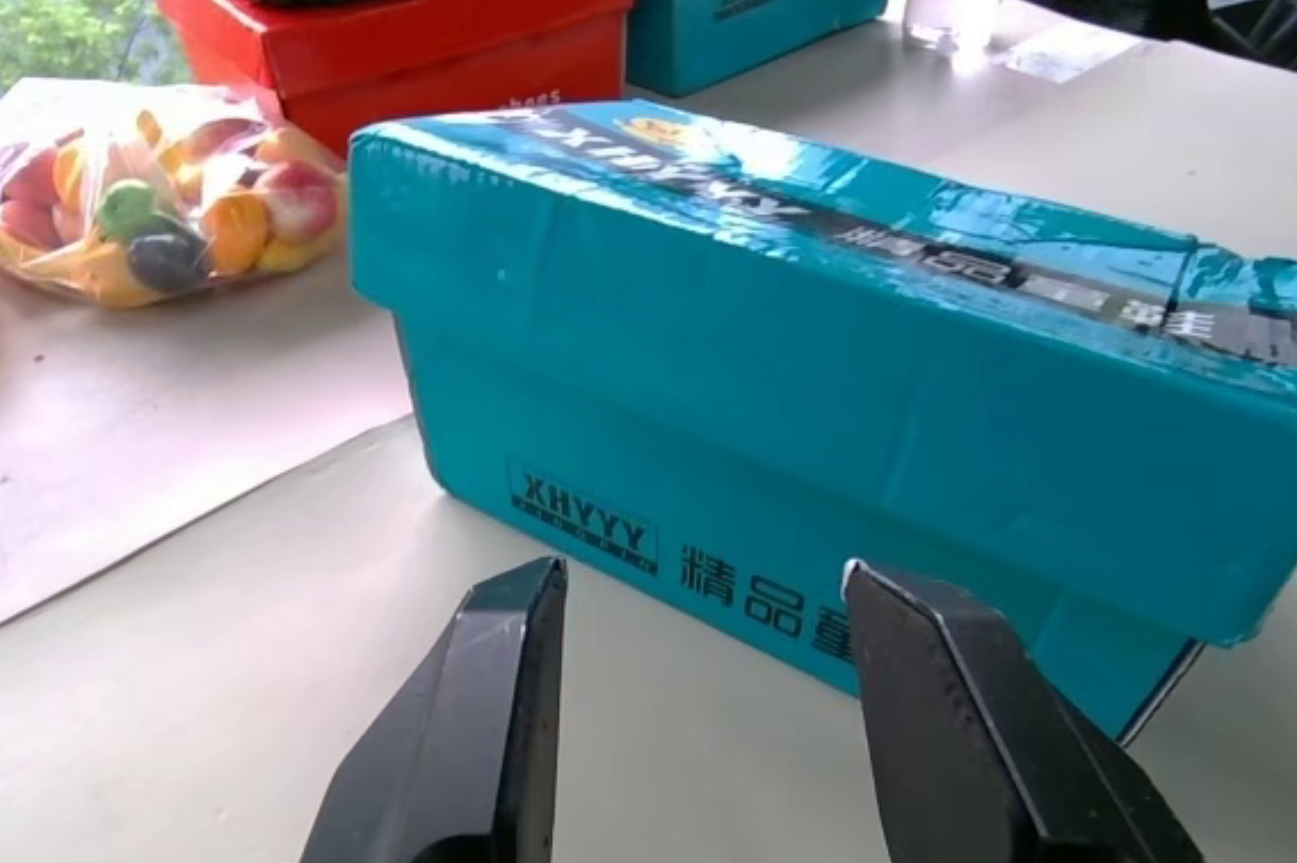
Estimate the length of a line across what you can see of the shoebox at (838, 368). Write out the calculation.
True size ~ 13.0 cm
Endpoints: (769, 651), (889, 166)
Size in pixels = sqrt((889 - 769)**2 + (651 - 166)**2) = 500 px
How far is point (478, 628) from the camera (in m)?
0.077
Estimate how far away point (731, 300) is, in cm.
18.1
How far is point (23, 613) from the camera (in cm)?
27.7
